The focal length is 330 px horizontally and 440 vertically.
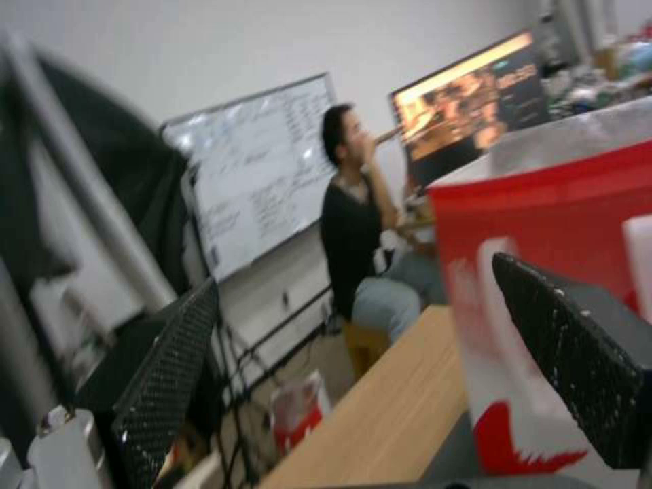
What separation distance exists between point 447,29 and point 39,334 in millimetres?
4388

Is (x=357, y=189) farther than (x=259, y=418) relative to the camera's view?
No

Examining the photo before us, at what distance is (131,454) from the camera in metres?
0.072

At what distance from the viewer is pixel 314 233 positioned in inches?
121.72

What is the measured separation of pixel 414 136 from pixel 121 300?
2071 mm

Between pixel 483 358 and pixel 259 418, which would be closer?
pixel 483 358

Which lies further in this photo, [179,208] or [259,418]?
[259,418]

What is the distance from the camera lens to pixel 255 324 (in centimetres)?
273.9

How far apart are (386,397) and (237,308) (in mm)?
2181

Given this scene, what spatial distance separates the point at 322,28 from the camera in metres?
3.048

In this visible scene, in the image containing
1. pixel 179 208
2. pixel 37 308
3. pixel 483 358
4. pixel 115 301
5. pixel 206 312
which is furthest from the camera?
pixel 115 301

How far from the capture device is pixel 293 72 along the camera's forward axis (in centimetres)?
288.0

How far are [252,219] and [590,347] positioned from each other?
2510 millimetres

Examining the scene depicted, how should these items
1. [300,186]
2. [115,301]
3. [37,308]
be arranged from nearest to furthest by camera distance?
1. [37,308]
2. [115,301]
3. [300,186]

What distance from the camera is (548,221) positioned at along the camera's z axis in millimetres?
261

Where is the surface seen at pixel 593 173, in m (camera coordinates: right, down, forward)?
(0.184, -0.038, 0.225)

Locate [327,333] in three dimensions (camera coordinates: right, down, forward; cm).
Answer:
(1.9, 60.2, 307.8)

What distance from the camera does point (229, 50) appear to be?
2.594 metres

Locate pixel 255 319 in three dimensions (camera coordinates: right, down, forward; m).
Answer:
(-0.578, 0.452, 2.740)

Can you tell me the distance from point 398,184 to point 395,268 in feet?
5.169

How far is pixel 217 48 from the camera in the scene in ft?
8.343

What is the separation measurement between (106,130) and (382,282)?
4.091 feet

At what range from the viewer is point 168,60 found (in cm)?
235.8
